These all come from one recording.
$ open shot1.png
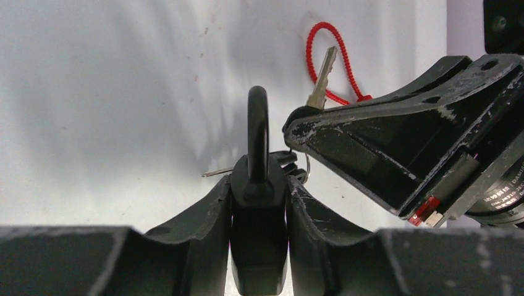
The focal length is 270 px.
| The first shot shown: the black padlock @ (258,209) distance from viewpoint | 108 mm |
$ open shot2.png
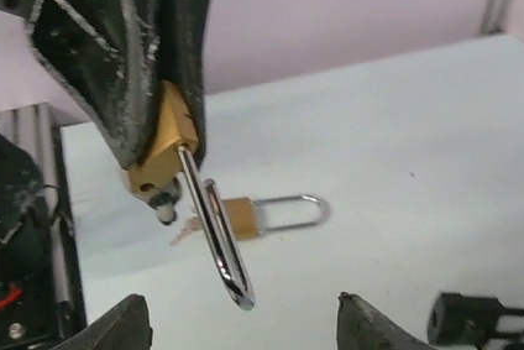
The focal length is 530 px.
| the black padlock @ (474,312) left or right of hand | right |
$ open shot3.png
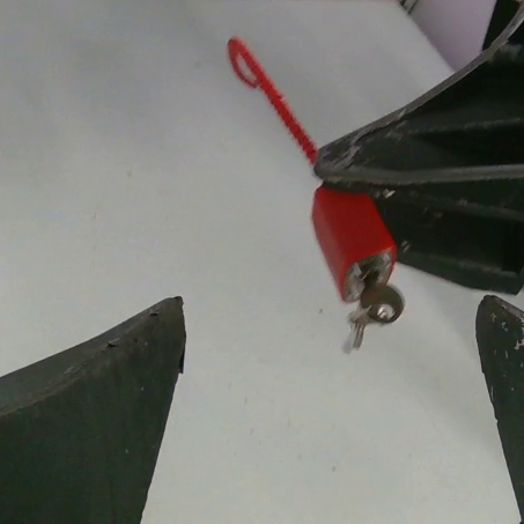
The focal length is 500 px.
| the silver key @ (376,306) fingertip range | 17 mm |
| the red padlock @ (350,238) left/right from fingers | right: 7 mm |
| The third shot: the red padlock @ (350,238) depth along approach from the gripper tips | 19 mm |
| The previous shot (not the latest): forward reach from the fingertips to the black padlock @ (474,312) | 149 mm |
